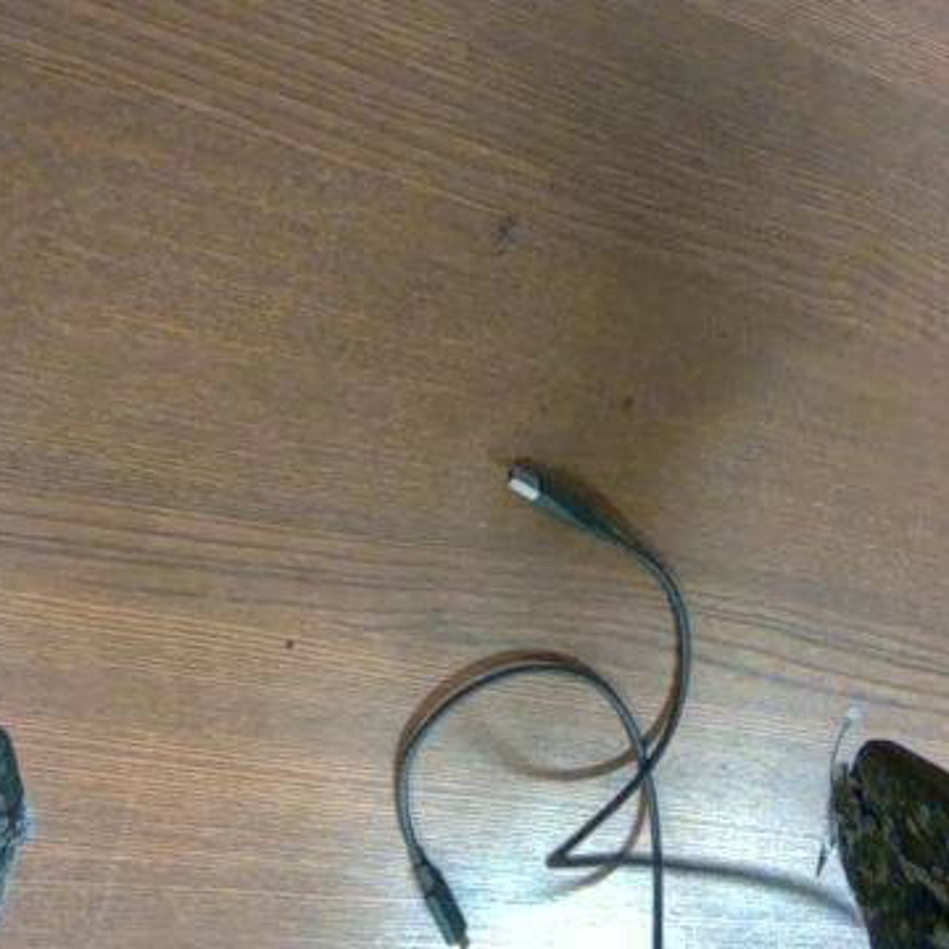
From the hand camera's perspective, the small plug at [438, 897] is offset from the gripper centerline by 24.1 centimeters down.
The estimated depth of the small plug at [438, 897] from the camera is 35.4 centimeters.
